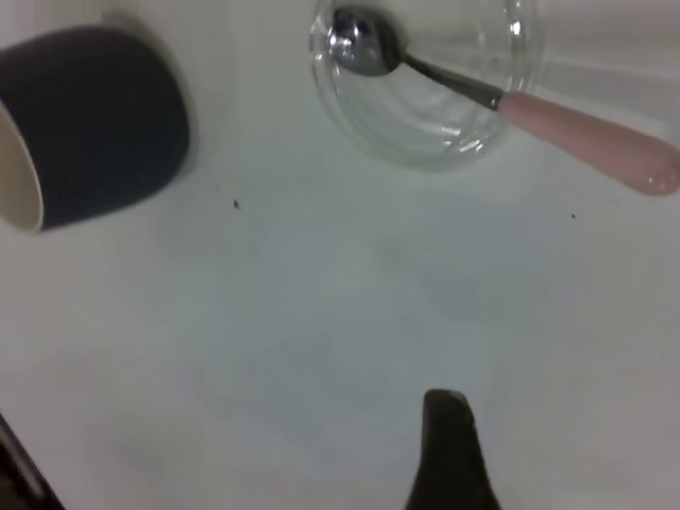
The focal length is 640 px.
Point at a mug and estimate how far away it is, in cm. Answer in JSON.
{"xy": [96, 119], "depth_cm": 30.7}
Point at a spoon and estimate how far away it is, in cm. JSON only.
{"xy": [367, 47], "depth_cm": 25.9}
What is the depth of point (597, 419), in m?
0.273
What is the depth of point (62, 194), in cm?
30.0
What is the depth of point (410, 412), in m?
0.345
